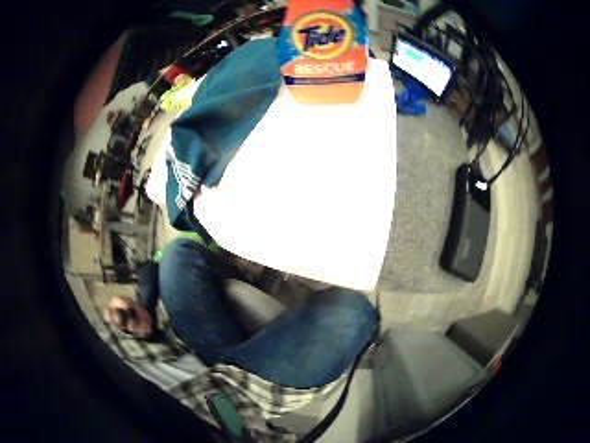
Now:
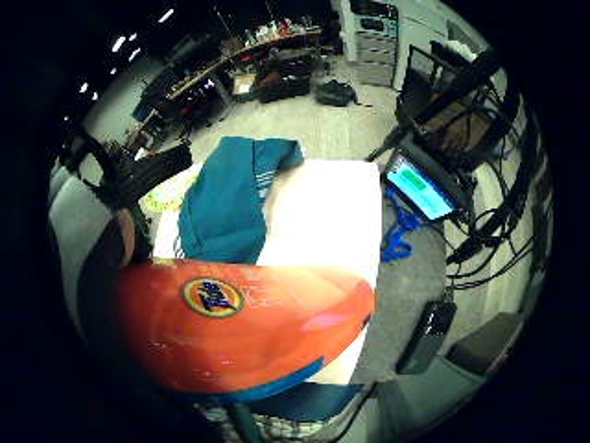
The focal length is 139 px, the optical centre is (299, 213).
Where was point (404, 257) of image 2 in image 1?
[421, 115]
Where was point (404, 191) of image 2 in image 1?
[410, 70]
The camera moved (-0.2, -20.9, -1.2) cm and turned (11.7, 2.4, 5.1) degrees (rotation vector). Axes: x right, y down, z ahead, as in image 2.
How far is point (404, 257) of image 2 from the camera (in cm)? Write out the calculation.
Same point in image 1: (421, 115)
Lens distortion: too large to triangulate
Depth: about 18.3 cm
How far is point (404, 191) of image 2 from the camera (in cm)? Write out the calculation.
Same point in image 1: (410, 70)
Lens distortion: too large to triangulate
Depth: about 19.4 cm
